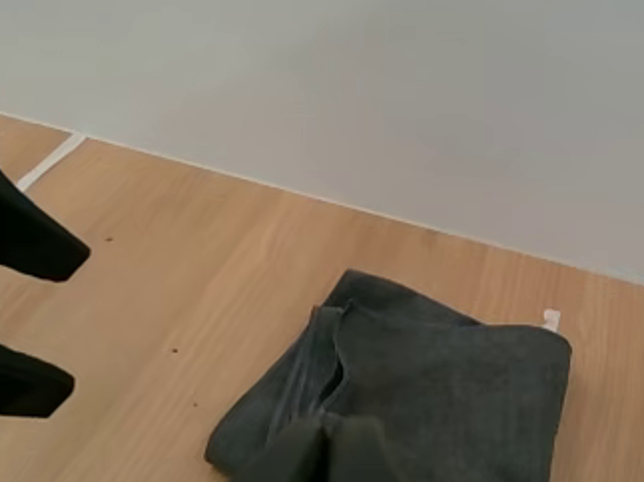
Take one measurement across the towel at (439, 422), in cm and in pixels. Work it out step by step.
Real size: about 18.3 cm
Endpoints: (282, 356), (548, 469)
Apparent size = sqrt((548 - 282)^2 + (469 - 356)^2) = 289 px
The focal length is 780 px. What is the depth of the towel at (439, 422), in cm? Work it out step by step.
Depth = focal length * real size / apparent size = 780 * 18.3 / 289 = 49.4 cm
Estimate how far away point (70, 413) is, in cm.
47.1
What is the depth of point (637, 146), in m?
0.55
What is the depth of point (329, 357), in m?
0.51
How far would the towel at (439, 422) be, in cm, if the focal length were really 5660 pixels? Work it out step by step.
Depth = focal length * real size / apparent size = 5660 * 18.3 / 289 = 358.4 cm
